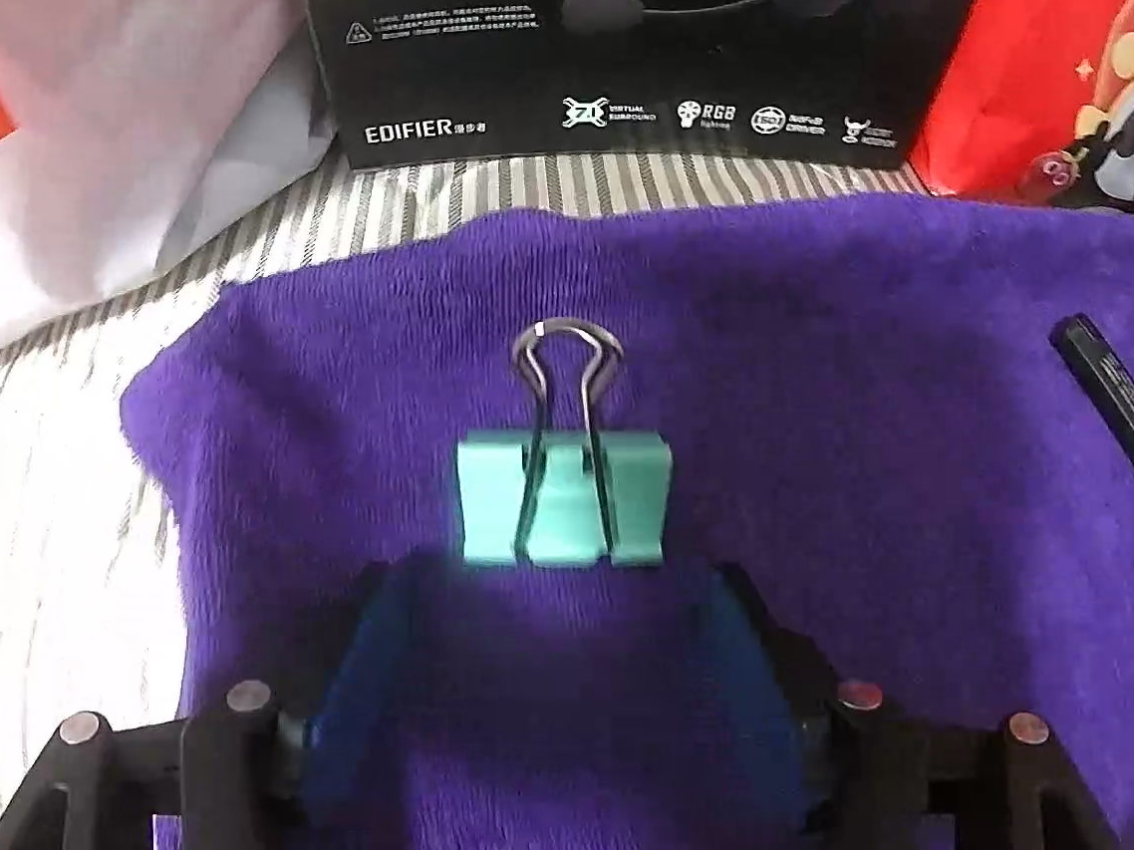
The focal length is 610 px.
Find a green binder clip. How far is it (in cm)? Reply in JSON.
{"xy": [543, 498], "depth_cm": 11.8}
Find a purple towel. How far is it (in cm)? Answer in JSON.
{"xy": [554, 840], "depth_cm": 10.1}
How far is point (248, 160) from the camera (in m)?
0.16
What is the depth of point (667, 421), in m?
0.14
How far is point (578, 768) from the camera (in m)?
0.11
